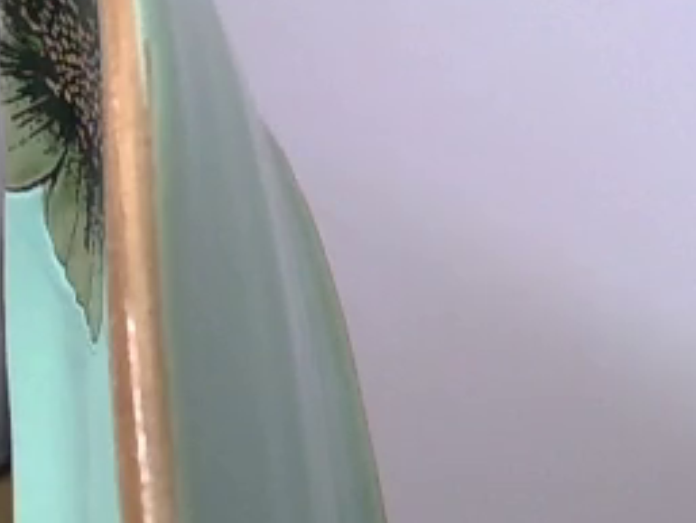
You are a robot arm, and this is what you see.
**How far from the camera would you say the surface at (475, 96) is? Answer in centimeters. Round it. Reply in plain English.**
The surface at (475, 96) appears at a camera distance of 59 cm.

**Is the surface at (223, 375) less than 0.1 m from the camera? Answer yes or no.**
yes

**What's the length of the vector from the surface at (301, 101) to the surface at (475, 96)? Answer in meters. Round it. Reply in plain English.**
The distance of the surface at (301, 101) from the surface at (475, 96) is about 0.13 m.

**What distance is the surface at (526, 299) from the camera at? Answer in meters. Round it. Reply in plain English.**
The camera is separated from the surface at (526, 299) by 0.60 m.

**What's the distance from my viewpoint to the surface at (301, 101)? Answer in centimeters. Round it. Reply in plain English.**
The surface at (301, 101) appears at a camera distance of 67 cm.

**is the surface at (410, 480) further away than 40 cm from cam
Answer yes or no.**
yes

